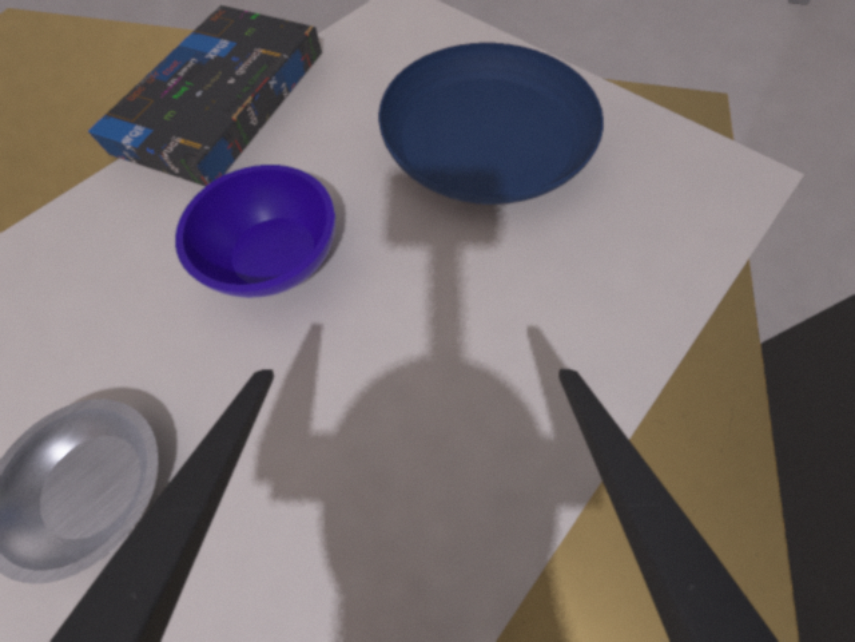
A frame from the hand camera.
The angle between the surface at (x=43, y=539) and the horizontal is 38°.
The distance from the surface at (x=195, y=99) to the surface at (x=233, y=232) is 9.9 centimeters.
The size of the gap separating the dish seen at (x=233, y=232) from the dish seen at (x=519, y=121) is 4.3 centimeters.
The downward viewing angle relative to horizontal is 65°.
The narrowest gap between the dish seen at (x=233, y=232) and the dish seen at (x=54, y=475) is 6.1 centimeters.
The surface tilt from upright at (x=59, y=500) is 90°.
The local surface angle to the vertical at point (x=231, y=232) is 43°.
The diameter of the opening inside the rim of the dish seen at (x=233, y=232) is 7.1 centimeters.
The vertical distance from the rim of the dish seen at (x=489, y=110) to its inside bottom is 1.7 centimeters.
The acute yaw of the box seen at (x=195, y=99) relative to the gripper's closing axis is 67°.
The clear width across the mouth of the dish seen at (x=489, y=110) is 12.9 centimeters.
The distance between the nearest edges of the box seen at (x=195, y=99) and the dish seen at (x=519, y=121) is 7.5 centimeters.
